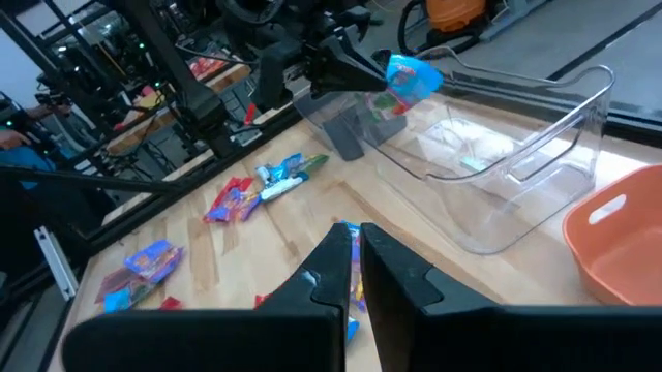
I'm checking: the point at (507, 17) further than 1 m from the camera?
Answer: Yep.
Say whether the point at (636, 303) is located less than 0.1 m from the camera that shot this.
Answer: Nope.
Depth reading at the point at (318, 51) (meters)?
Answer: Around 0.329 m.
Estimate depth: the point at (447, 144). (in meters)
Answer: Around 0.452 m.
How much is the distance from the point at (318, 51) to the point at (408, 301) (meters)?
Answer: Around 0.306 m.
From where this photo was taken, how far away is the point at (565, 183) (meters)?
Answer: Around 0.314 m.
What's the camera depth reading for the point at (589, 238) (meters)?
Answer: Around 0.245 m.
